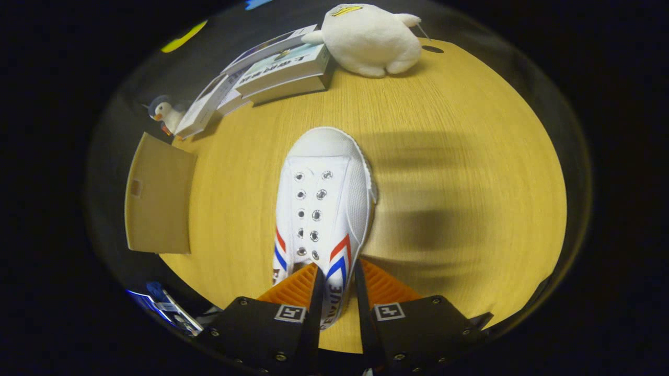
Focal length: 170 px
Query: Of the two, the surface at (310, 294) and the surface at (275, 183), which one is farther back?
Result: the surface at (275, 183)
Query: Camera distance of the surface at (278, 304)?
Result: 66 mm
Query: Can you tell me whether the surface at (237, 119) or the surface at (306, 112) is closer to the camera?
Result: the surface at (306, 112)
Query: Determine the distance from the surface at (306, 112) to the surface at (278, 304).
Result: 265 mm
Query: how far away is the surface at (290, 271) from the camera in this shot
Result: 128 mm
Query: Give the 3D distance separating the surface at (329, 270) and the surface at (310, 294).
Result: 31 mm
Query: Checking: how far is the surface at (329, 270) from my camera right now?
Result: 117 mm
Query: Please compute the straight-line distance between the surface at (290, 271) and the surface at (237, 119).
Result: 361 mm
